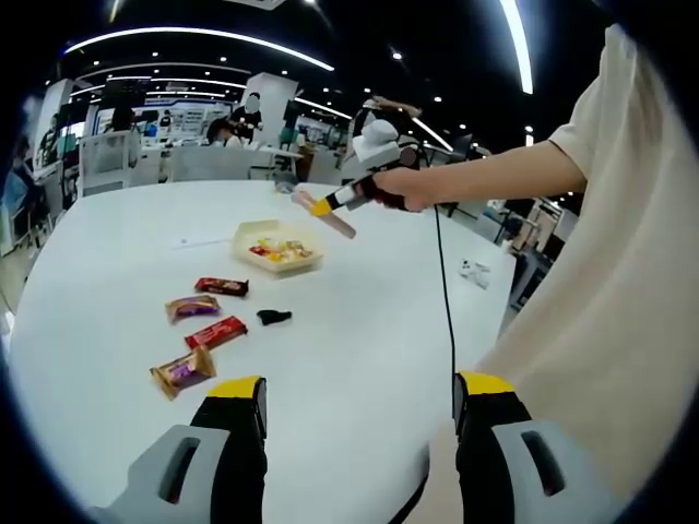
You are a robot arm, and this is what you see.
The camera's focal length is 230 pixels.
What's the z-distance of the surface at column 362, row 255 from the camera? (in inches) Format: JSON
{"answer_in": 24}
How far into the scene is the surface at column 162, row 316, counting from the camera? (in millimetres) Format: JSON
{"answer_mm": 245}
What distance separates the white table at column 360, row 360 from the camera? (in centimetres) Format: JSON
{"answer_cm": 31}
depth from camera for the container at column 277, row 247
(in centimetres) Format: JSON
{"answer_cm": 48}
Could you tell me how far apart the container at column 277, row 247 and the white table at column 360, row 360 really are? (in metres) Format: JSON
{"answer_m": 0.30}
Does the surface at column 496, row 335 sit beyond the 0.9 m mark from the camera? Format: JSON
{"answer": false}
